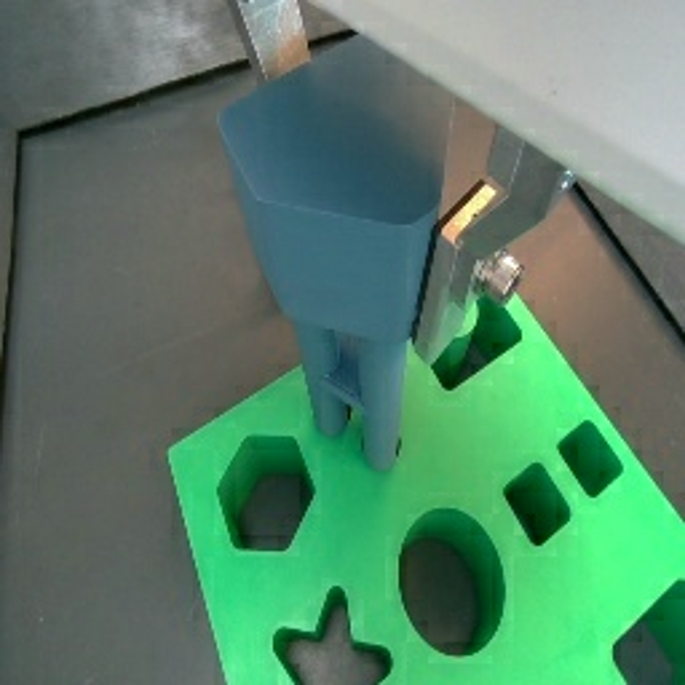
(1) Estimate the camera's range to the spot at (517, 560).
Options: 210 mm | 365 mm
Solution: 210 mm
(2) Find the distance between the spot at (664, 528) and the camera.
Options: 125 mm | 633 mm | 368 mm | 214 mm
Solution: 214 mm
(3) distance camera the spot at (346, 202)
Options: 112 mm | 60 mm
Solution: 112 mm
